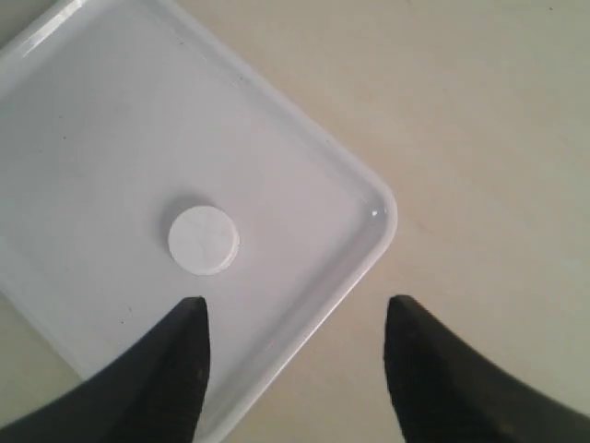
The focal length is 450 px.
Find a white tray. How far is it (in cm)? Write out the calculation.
Position in the image: (134, 122)
Opposite edges: (39, 330), (258, 75)
Apparent span = √((258 - 39)² + (330 - 75)²) = 336 px
Real span ≈ 20.2 cm
Depth = focal length × real span / apparent span = 450 × 20.2 / 336 = 27.1 cm
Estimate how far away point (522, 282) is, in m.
0.273
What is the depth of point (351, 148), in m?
0.293
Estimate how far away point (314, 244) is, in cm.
27.6
